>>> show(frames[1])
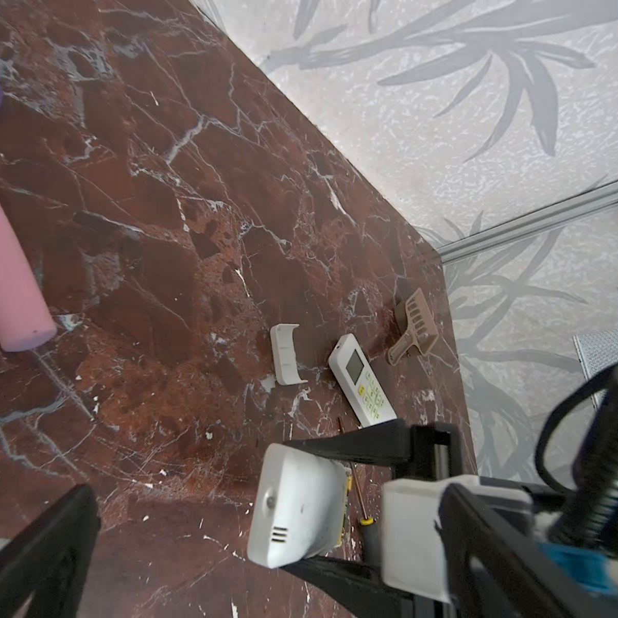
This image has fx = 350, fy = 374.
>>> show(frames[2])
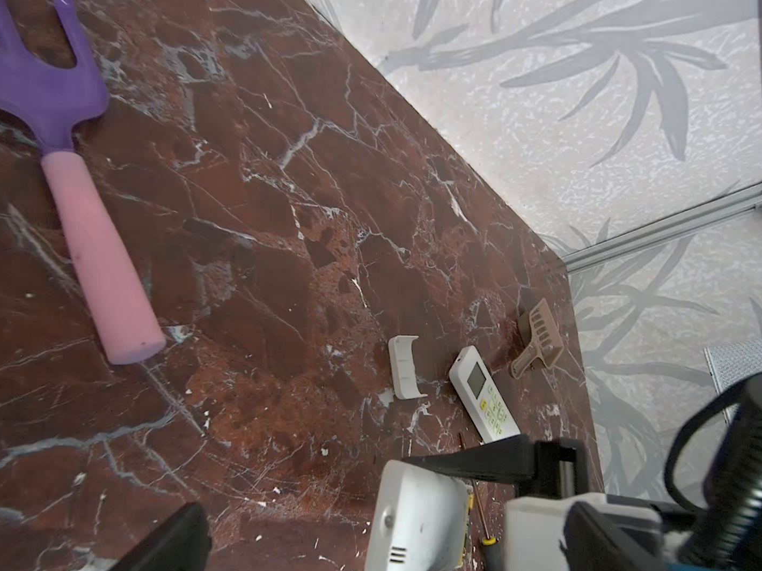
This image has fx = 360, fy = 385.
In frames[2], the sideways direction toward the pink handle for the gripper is left.
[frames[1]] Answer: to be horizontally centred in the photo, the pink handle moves right.
